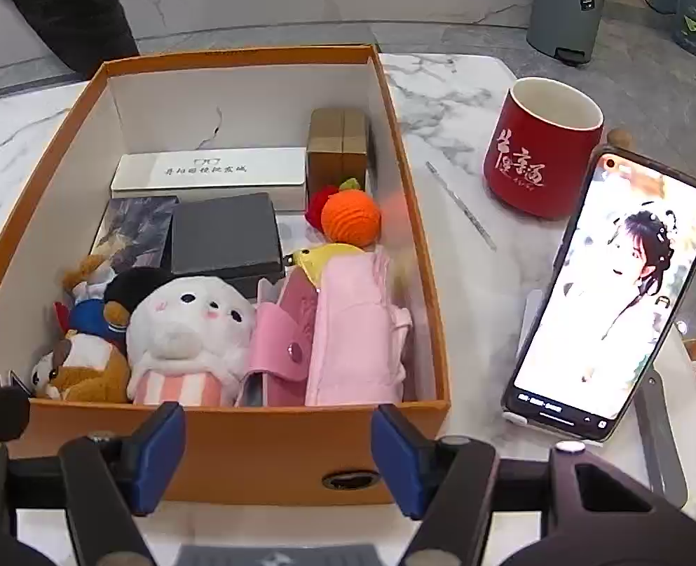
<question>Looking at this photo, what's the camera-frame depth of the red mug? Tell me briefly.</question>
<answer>Roughly 367 millimetres.</answer>
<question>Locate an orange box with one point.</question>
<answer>(233, 448)</answer>
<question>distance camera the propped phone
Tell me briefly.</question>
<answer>245 millimetres, roughly.</answer>
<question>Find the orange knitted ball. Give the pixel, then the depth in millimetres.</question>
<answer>(350, 218), 364 millimetres</answer>
